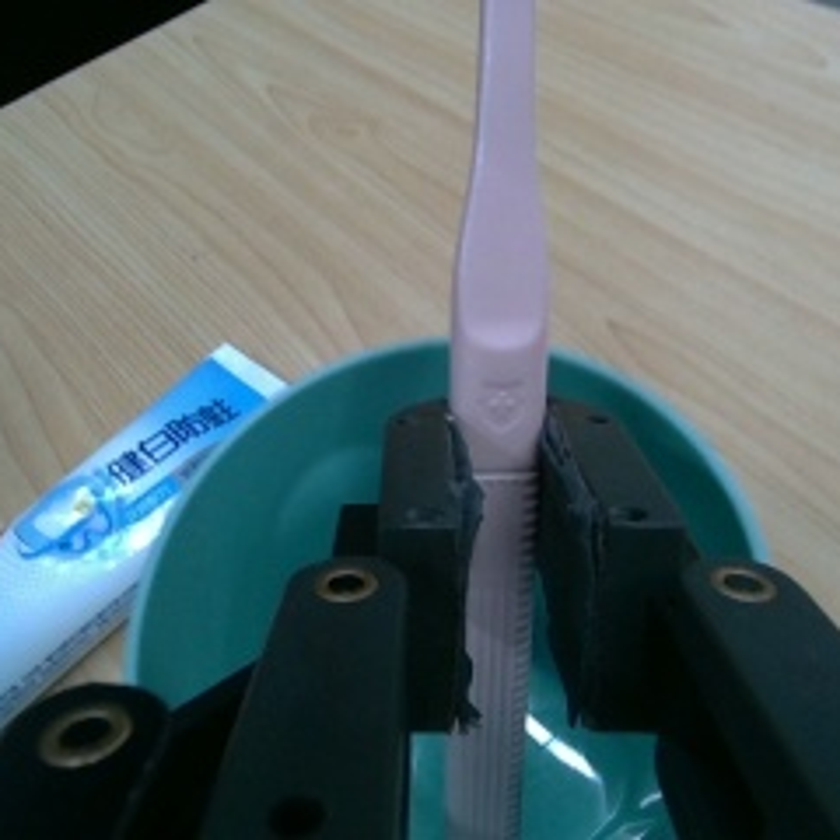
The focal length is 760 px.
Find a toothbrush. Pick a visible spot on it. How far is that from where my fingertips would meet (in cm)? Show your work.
Where the fingertips would meet: at (489, 463), depth ≈ 11.2 cm
Toothbrush: at (498, 288), depth ≈ 8.9 cm
Forward = object depth − fingertip depth = 8.9 − 11.2 = -2.3 cm
Right of the fingertips ≈ -0.1 cm
Down from the fingertips ≈ -2.2 cm
Distance = √(forward² + right² + down²) = √((-2.3)² + (-0.1)² + (-2.2)²) = 3.2 cm
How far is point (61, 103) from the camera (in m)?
0.383
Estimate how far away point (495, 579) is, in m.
0.098
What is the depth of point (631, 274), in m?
0.265
